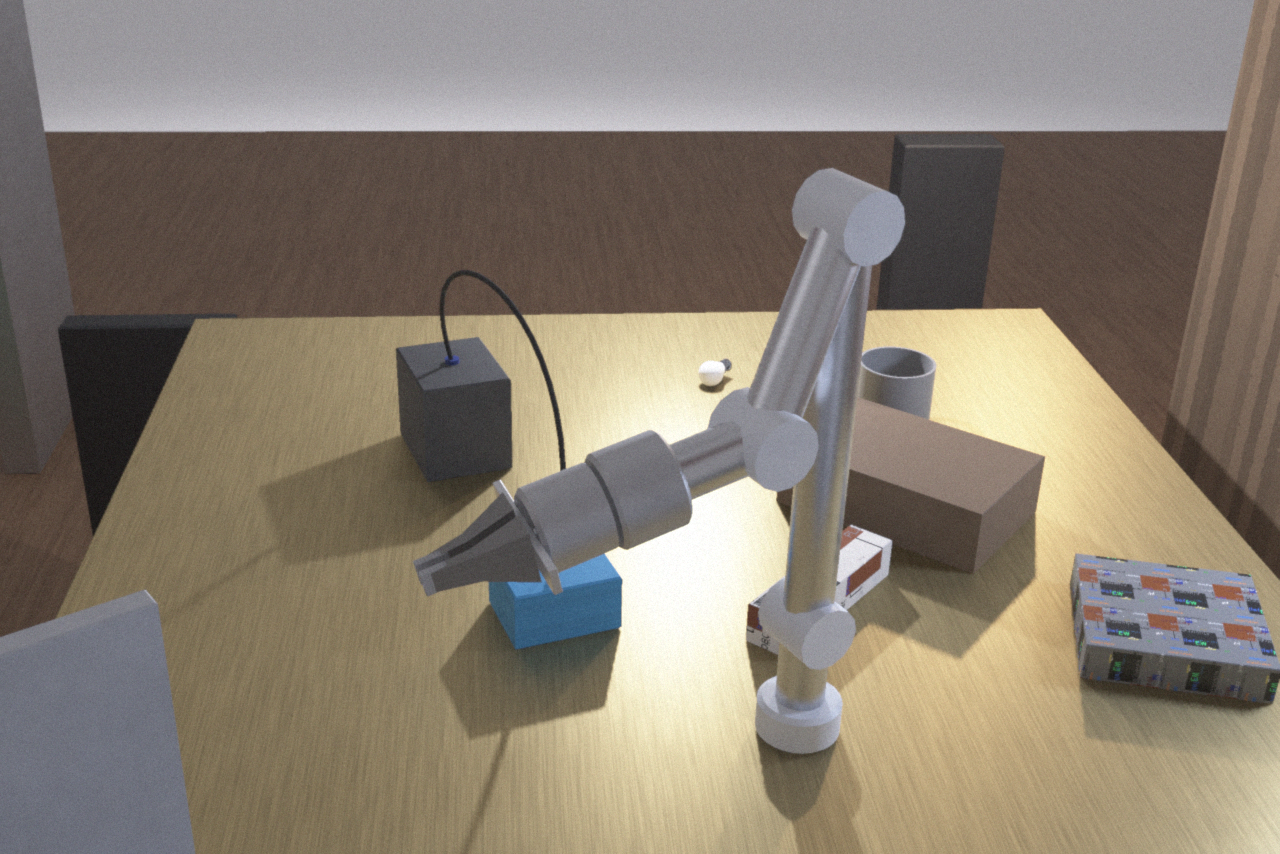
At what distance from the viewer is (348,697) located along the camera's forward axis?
1236 millimetres

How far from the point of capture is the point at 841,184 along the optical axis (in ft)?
3.269

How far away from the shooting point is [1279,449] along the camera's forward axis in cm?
186.1

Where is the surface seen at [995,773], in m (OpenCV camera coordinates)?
(0.286, 0.279, 1.169)

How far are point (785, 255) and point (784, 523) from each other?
322.7 centimetres

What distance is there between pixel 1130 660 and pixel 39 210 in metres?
2.793

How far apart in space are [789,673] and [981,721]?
18.6cm

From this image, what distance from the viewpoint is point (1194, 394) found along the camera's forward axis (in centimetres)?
208.8

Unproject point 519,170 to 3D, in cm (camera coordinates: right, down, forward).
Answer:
(-44.8, -95.3, 540.3)

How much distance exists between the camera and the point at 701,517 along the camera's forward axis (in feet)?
4.985

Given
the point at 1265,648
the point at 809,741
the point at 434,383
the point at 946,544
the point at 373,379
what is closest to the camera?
the point at 809,741

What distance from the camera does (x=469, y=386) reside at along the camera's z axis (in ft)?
5.047

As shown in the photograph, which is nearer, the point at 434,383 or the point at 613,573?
the point at 613,573

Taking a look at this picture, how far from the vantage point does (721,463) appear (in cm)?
97.8

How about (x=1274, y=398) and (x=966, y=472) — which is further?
(x=1274, y=398)

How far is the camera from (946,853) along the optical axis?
108.7 cm

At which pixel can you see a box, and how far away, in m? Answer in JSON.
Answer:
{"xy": [936, 486], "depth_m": 1.451}

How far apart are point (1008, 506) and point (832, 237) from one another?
1.867 feet
